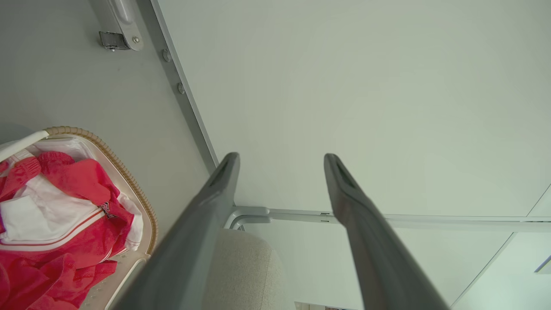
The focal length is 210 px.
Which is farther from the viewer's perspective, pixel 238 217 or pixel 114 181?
pixel 238 217

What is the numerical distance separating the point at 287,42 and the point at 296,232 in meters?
0.84

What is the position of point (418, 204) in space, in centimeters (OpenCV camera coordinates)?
(52.8, 21.2, 76.2)

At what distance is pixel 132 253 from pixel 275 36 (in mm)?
578

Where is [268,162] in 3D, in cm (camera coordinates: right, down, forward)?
(-2.7, 5.6, 78.0)

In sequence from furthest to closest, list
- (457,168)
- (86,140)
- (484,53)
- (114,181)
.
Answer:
1. (457,168)
2. (484,53)
3. (114,181)
4. (86,140)

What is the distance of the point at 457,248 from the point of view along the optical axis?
33.87 inches

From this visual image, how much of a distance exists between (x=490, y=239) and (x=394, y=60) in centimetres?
86.8

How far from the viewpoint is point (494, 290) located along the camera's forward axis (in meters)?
0.98

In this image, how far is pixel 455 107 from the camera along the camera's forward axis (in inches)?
20.80

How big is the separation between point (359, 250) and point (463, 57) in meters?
0.61

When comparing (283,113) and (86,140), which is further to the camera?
(283,113)

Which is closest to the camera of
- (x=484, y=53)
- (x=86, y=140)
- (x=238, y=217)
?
(x=86, y=140)

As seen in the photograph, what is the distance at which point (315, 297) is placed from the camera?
4.715 feet

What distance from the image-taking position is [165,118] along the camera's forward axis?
660 mm

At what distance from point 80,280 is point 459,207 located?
105.0 centimetres

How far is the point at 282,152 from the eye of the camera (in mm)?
741

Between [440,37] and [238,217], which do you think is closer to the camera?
[440,37]

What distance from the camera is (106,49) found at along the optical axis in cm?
47.5

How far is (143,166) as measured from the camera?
0.57 meters

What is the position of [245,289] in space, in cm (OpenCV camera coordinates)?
(-8.0, 37.0, 53.7)

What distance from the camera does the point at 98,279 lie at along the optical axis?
33.6 cm
